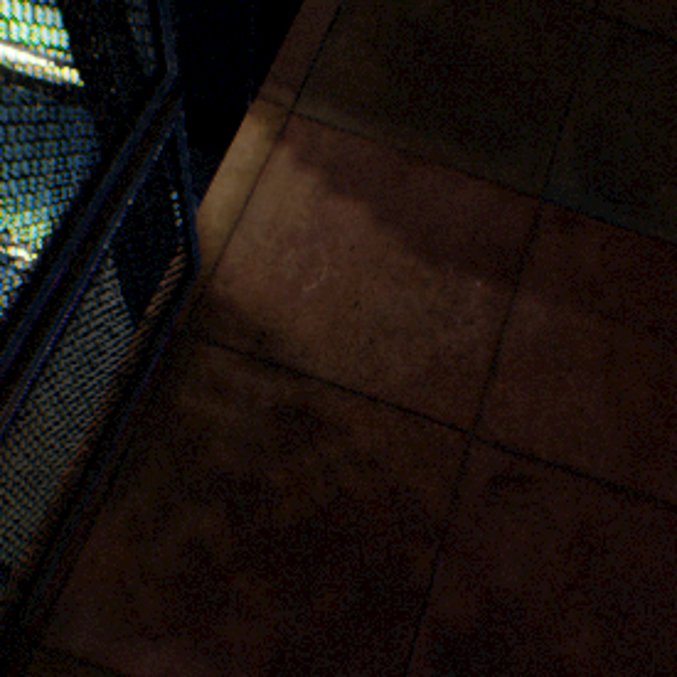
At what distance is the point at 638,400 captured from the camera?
155 inches

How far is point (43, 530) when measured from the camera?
3.06 meters

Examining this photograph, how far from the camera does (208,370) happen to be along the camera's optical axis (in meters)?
3.78

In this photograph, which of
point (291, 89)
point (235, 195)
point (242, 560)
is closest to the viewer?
point (242, 560)

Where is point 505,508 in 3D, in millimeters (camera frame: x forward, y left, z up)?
(3616, -781, -796)

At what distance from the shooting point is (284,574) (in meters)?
3.39

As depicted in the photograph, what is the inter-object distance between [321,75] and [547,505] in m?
2.74

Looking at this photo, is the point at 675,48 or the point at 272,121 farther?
the point at 675,48

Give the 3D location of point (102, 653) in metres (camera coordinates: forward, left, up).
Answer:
(3.18, 0.97, -1.30)

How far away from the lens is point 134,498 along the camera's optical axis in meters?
3.48

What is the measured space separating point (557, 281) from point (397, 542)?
1.67m

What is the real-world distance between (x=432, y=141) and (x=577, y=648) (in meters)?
2.78

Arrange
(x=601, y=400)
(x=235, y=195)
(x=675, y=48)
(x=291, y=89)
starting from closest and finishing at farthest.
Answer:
(x=601, y=400) < (x=235, y=195) < (x=291, y=89) < (x=675, y=48)

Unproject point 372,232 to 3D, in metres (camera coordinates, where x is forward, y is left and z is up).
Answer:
(4.22, -0.18, 0.55)

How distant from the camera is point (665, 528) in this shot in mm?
3645

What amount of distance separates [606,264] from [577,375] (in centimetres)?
71

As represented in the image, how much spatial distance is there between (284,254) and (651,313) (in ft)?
6.44

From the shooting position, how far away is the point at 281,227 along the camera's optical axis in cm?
418

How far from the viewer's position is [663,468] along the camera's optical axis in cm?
378

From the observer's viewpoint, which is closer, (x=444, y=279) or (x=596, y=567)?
(x=596, y=567)

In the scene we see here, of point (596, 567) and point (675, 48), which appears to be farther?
point (675, 48)

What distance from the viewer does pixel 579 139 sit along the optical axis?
465 cm

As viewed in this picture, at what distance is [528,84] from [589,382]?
6.35ft
